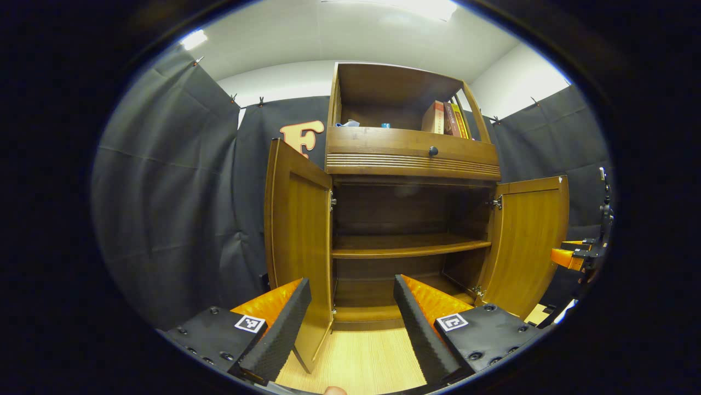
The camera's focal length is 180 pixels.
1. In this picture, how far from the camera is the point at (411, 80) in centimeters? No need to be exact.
62
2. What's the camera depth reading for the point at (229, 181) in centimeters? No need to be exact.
83
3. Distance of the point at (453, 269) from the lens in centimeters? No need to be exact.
66
